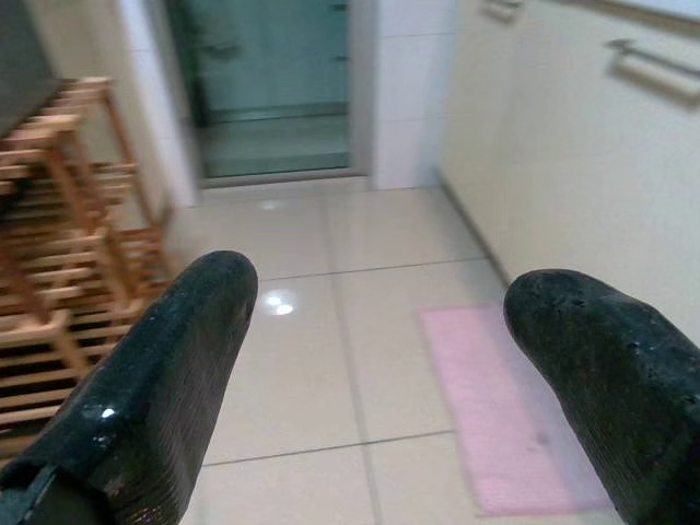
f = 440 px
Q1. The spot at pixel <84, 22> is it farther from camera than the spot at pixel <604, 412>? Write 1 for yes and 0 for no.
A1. 1

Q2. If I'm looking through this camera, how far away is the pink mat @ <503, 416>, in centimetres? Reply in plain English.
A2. I'd say 89.1 cm.

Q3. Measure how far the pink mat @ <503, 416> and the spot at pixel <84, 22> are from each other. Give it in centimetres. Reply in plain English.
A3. That's roughly 120.0 cm.

